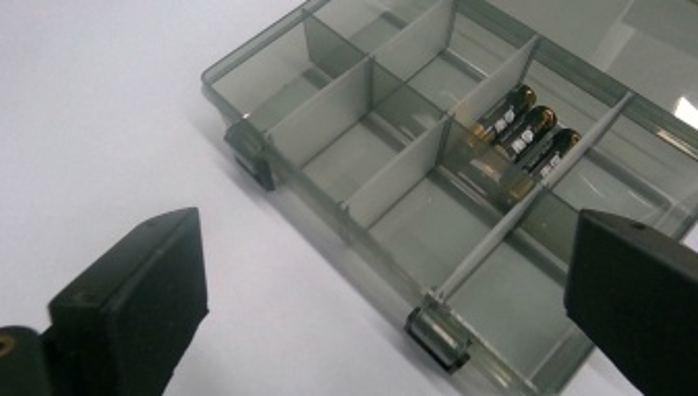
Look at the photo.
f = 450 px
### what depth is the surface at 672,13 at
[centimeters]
approx. 26.6 cm

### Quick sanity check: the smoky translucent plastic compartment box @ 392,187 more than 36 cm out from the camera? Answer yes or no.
no

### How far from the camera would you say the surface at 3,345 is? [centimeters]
approx. 6.0 cm

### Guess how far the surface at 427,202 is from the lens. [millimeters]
approx. 220 mm

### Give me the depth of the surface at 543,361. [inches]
approx. 7.3 in

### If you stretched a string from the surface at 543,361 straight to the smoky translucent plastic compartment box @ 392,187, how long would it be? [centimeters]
approx. 9.7 cm

